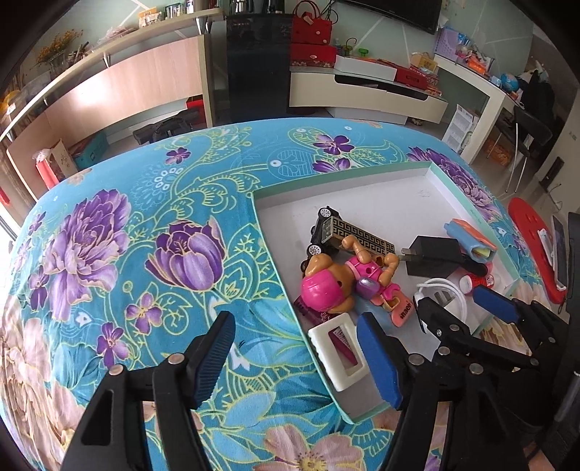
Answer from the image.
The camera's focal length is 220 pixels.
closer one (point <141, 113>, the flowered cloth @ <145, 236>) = flowered cloth @ <145, 236>
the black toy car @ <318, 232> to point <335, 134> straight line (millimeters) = 238
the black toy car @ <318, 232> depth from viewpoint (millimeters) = 202
